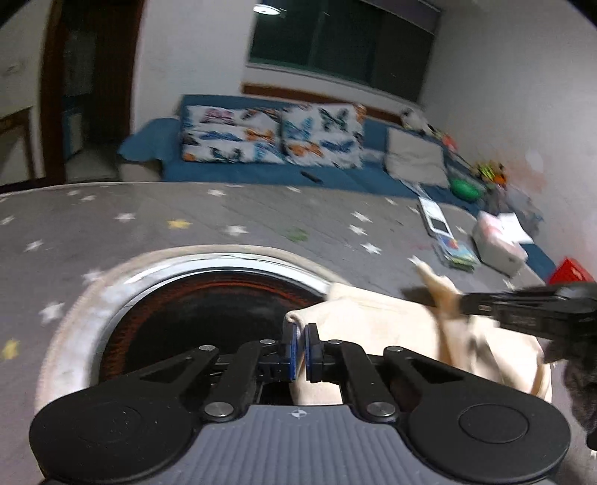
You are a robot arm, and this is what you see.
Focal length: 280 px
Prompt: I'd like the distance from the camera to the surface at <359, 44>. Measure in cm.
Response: 218.1 centimeters

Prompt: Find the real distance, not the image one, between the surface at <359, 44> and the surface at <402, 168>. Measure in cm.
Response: 153.6 centimeters

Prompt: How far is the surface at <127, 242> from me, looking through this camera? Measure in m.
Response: 0.280 meters

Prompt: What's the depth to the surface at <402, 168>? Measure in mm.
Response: 2009 millimeters

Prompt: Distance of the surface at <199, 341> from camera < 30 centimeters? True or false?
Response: true

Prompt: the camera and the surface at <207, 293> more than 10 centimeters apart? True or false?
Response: true

